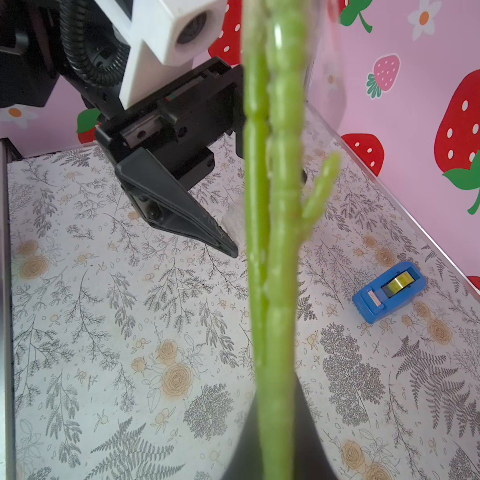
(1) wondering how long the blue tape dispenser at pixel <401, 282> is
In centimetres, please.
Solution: 12.4
